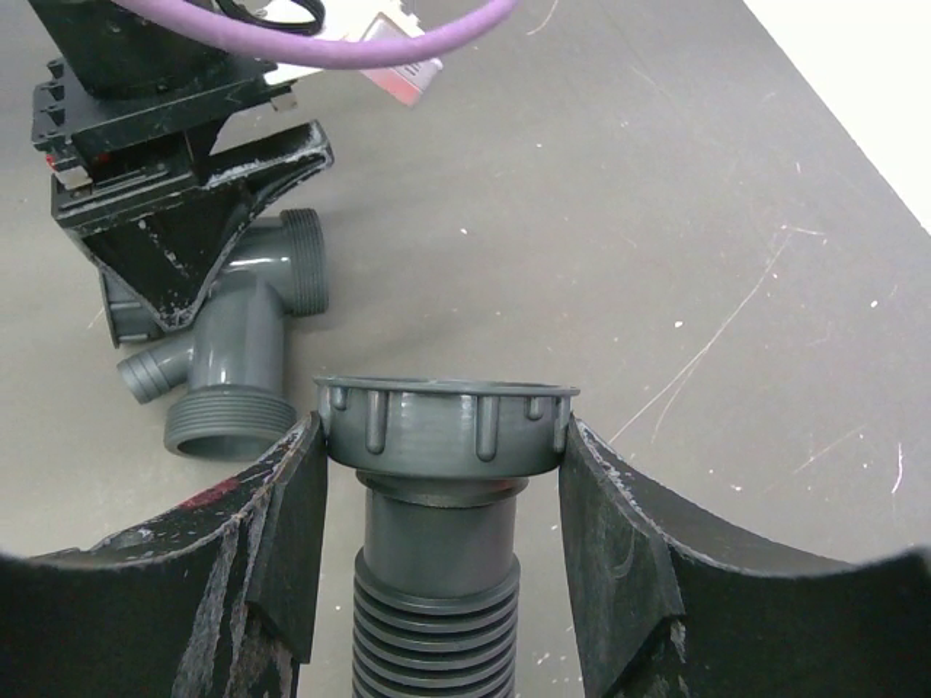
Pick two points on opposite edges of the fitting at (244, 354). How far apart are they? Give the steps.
Actual span: about 11.1 cm
Edge pixels: (165, 437), (325, 270)
Apparent span = sqrt((325 - 165)^2 + (437 - 270)^2) = 231 px
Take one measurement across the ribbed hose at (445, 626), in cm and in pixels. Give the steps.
Actual span: about 4.0 cm
Edge pixels: (355, 624), (515, 628)
Apparent span = sqrt((515 - 355)^2 + (628 - 624)^2) = 160 px
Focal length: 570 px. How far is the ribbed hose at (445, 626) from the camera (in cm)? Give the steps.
Distance from the camera = focal length * actual span / apparent span = 570 * 4.0 / 160 = 14.2 cm
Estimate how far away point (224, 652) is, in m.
0.07
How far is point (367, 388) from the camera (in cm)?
12.6
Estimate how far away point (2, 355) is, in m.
0.28
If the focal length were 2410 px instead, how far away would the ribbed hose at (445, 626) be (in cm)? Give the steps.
Distance from the camera = focal length * actual span / apparent span = 2410 * 4.0 / 160 = 60.2 cm
